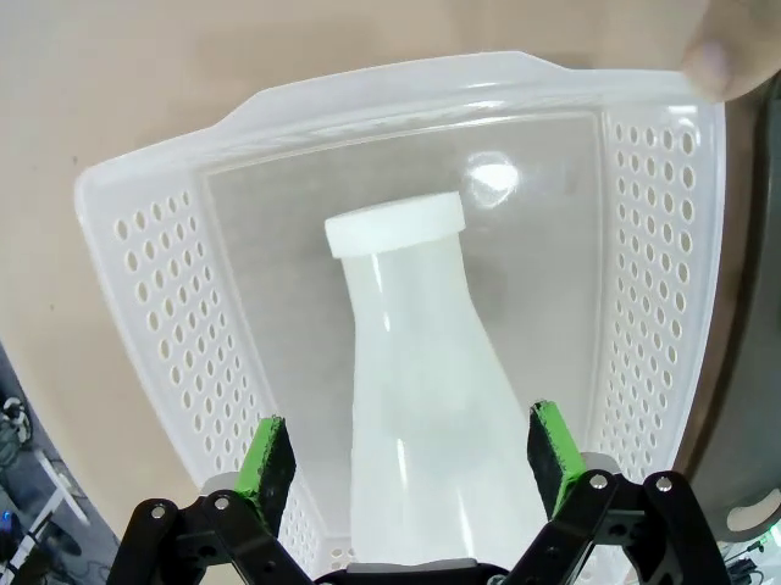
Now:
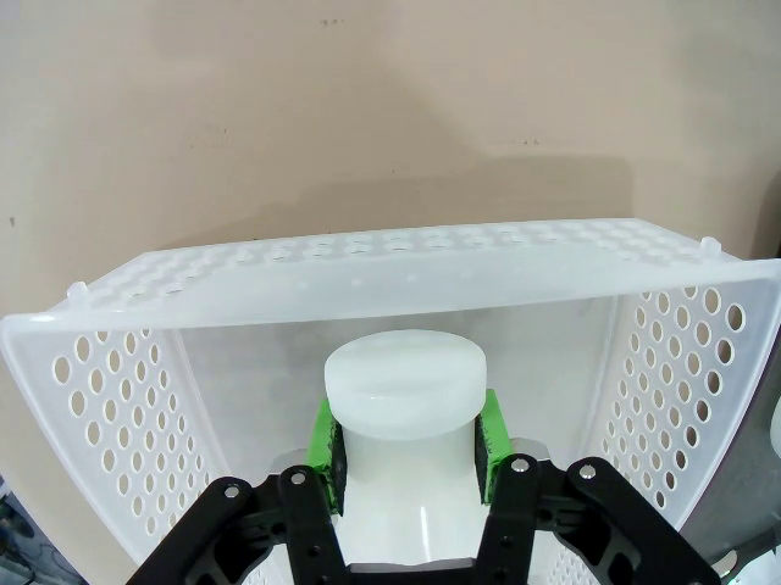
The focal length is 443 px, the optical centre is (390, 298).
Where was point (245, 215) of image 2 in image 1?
hidden
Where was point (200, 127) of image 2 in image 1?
[236, 61]
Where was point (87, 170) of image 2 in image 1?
[143, 106]
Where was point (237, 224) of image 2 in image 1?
hidden
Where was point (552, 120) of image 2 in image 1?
[513, 28]
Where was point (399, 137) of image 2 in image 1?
[392, 51]
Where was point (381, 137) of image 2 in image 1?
[378, 53]
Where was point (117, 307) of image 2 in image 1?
[179, 144]
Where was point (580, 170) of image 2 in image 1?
hidden
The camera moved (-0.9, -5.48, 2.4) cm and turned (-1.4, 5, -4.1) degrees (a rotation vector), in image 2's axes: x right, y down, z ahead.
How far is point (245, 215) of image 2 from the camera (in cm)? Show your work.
Same point in image 1: hidden, so can't triangulate
Depth by eye ≈ 14.8 cm
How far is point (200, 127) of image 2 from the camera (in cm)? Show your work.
Same point in image 1: (236, 61)
Lens distortion: too large to triangulate
Depth by eye ≈ 13.4 cm
